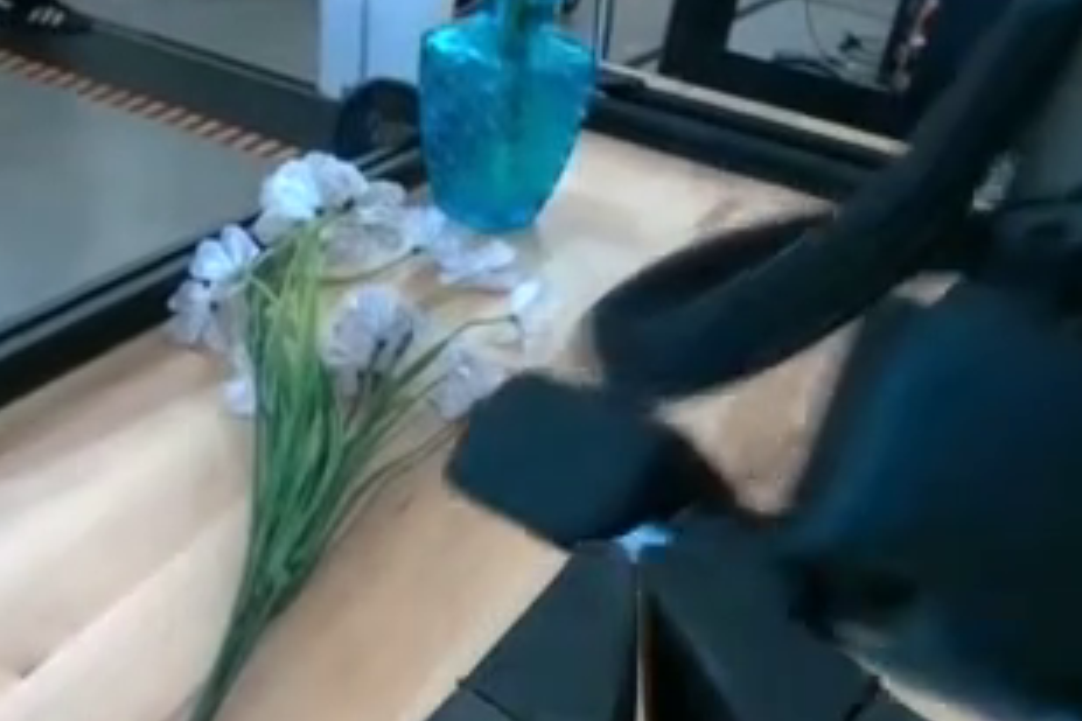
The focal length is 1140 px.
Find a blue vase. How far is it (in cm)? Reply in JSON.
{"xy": [505, 68], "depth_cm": 54.2}
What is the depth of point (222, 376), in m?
0.429
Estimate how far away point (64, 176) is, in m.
2.664
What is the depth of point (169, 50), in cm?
359.8
